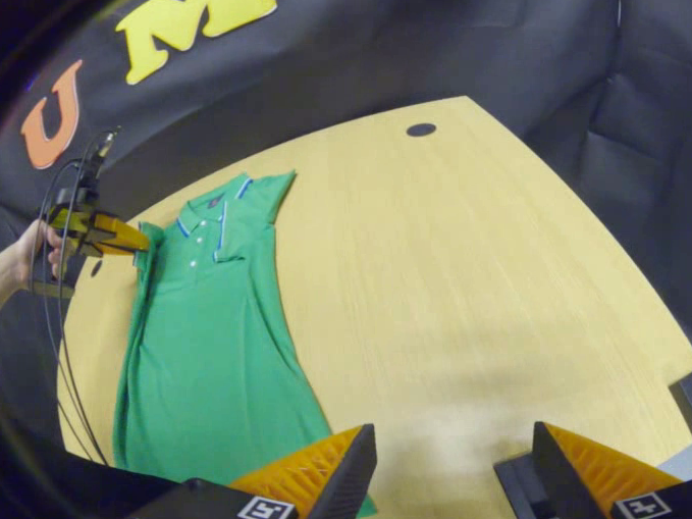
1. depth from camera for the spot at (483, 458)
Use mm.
183 mm
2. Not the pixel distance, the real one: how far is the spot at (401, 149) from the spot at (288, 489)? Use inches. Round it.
21 in
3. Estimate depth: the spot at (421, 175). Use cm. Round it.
44 cm
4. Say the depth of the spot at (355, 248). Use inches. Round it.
15 in
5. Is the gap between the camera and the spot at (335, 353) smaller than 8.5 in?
no
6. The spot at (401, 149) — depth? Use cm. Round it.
52 cm
